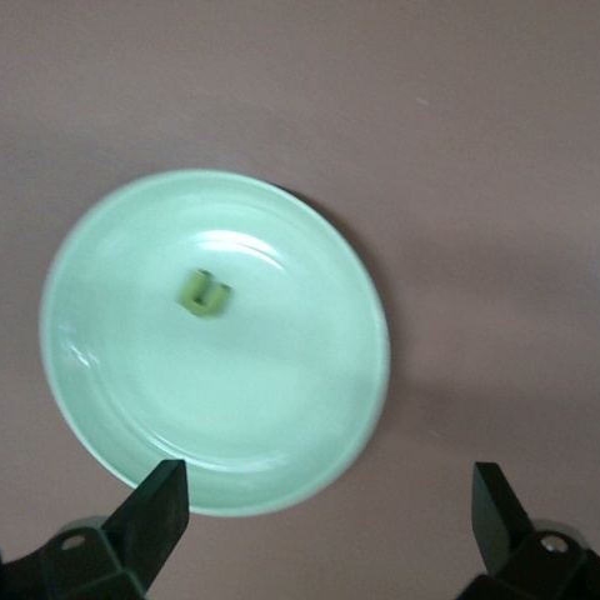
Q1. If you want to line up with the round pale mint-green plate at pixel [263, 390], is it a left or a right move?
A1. left

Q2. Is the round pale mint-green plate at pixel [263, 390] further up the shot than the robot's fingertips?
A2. yes

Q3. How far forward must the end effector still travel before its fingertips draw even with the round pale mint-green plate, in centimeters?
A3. 13.2 cm

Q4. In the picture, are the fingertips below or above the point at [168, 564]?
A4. above

